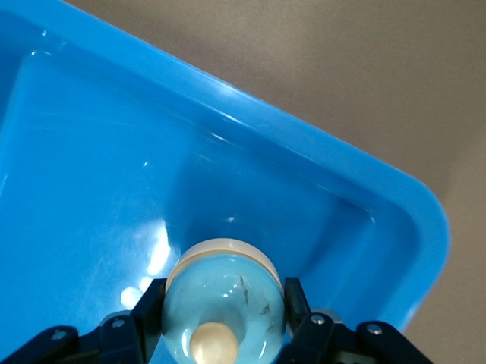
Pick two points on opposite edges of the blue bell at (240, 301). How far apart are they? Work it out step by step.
Actual span ≈ 5.4 cm
Edge pixels: (164, 301), (284, 301)
Span in pixels = 284 - 164 = 120 px
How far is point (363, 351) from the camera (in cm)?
9.9
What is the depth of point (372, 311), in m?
0.155
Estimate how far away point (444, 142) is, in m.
0.162
